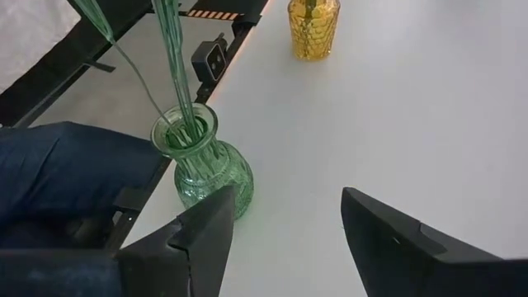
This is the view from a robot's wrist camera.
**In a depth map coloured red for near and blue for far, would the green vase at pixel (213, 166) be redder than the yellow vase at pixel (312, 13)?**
yes

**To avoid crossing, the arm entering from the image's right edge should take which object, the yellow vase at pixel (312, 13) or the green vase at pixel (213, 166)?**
the yellow vase

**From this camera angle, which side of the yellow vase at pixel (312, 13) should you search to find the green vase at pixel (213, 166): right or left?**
left

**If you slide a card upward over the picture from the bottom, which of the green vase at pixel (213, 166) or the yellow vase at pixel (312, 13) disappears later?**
the yellow vase

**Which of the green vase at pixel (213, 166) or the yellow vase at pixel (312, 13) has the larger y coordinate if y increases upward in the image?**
the yellow vase

